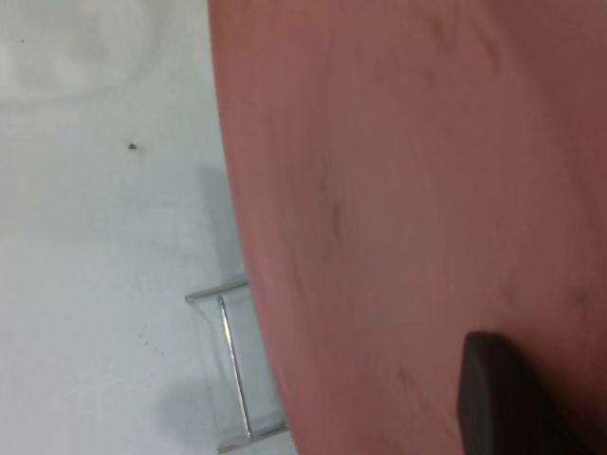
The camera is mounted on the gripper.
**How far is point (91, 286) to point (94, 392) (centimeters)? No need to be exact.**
Around 6 cm.

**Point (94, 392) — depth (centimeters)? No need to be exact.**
I'd say 32 cm.

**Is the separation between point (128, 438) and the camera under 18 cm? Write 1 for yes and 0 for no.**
0

